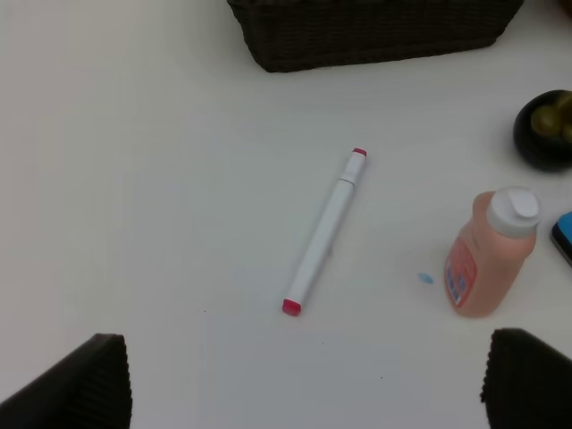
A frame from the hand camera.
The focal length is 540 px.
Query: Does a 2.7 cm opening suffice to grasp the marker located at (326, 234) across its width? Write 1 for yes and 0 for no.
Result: 1
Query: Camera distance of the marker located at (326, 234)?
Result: around 39.3 cm
